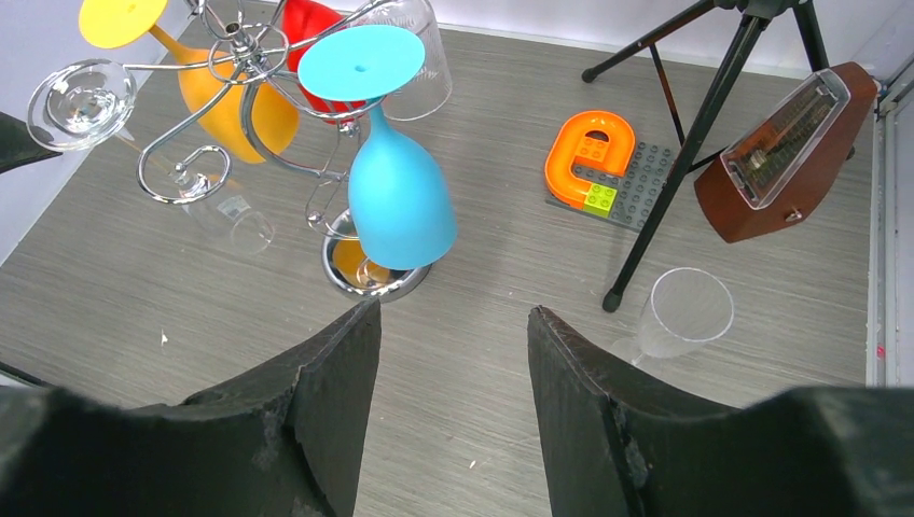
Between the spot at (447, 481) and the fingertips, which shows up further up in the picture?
The fingertips.
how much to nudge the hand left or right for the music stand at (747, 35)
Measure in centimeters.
22.9 centimeters to the right.
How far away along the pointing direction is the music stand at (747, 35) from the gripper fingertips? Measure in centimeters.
28.7 centimeters.
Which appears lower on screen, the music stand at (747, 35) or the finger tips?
The finger tips.
